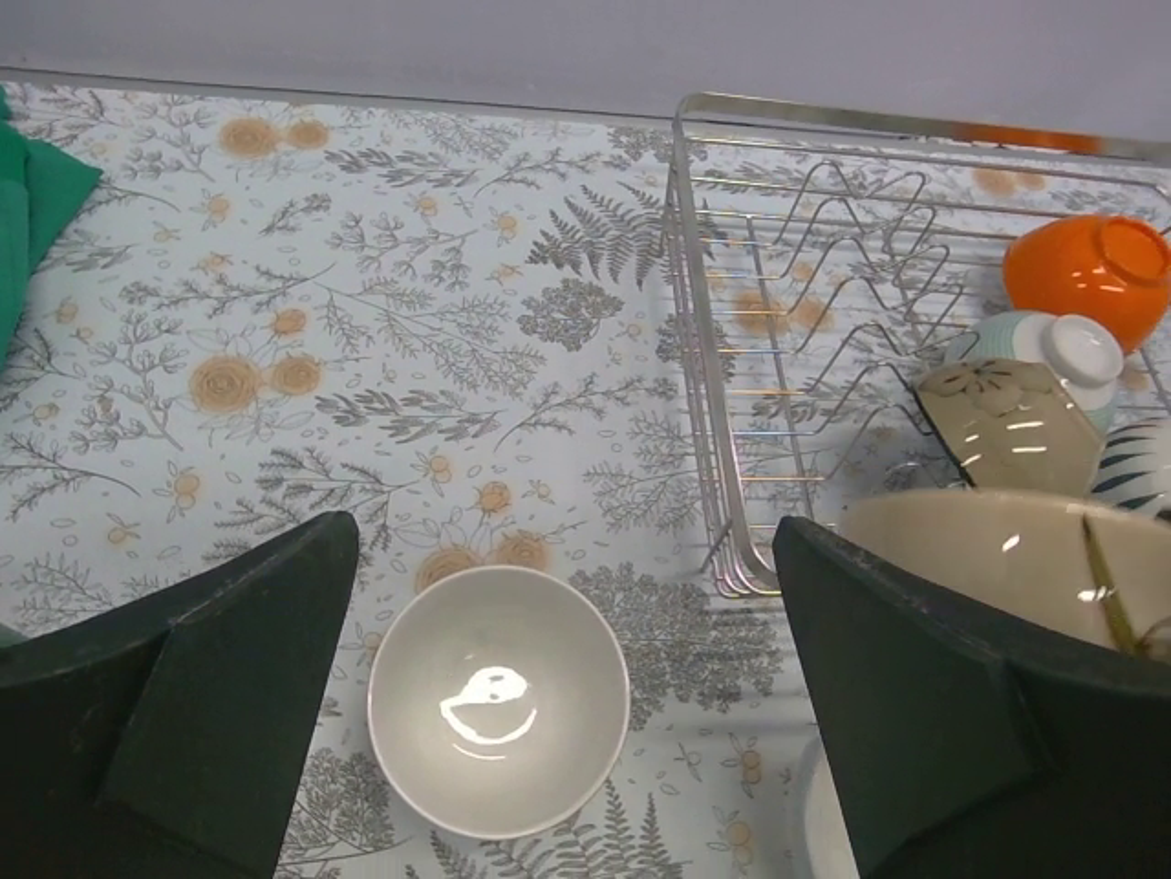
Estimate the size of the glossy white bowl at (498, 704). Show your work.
Physical size ~ 11.5 cm
Edges: (498, 566), (498, 839)
Size in the image = 839 - 566 = 273 px
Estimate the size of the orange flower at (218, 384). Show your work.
Physical size ~ 4.0 cm
Edges: (189, 384), (258, 384)
Size in the image = 258 - 189 = 69 px
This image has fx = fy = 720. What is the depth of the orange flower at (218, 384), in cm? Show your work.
Depth = focal length * physical size / size in the image = 720 * 4.0 / 69 = 41.7 cm
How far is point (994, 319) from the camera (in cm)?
47.0
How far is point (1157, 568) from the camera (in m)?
0.188
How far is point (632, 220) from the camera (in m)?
0.533
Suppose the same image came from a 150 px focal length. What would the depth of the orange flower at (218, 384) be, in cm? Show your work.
Depth = focal length * physical size / size in the image = 150 * 4.0 / 69 = 8.7 cm
